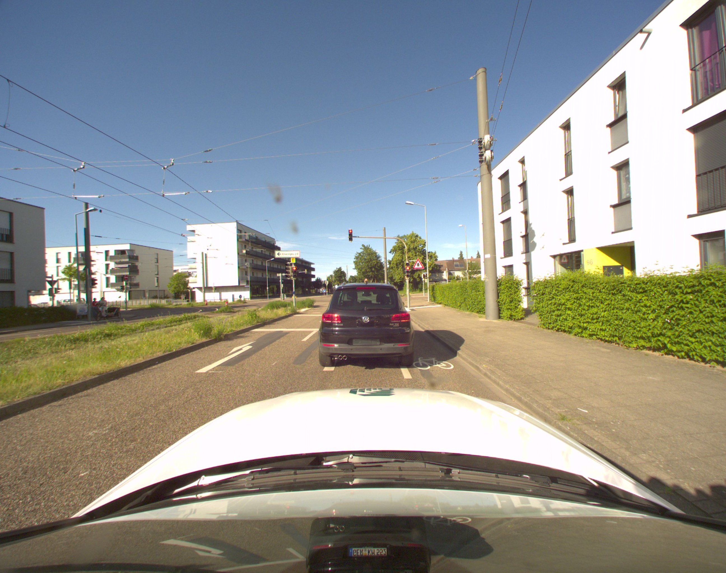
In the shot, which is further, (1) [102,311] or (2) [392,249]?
(2) [392,249]

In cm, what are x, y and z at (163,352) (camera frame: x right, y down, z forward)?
(-467, 154, 620)

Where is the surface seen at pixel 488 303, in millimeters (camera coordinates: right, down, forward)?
(4750, 747, 10755)

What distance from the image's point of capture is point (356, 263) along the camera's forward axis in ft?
231

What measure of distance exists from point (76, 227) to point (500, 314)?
31076 millimetres

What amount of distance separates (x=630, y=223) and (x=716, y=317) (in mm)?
6499

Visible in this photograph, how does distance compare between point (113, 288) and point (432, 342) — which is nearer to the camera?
point (432, 342)

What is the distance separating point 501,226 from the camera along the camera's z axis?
17.6 m

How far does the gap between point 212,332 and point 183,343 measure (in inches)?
43.4

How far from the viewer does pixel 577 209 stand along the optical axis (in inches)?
438

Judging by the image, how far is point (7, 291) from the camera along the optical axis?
19.8 meters

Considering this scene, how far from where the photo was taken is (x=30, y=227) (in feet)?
69.7

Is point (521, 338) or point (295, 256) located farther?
point (295, 256)

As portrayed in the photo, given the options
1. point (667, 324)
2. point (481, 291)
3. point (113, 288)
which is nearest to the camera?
point (667, 324)

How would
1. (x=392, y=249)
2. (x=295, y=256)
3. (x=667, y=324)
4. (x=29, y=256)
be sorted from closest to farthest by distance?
(x=667, y=324) < (x=295, y=256) < (x=29, y=256) < (x=392, y=249)

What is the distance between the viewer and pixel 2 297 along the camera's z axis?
19539 millimetres

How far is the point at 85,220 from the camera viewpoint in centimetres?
2395

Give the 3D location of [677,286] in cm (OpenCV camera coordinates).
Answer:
(521, 3, 458)

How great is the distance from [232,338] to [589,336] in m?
9.88

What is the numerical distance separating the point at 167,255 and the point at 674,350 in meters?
86.7

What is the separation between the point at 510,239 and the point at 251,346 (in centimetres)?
1586

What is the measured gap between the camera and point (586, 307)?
21.5 ft

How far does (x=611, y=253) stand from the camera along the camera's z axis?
10.4 meters
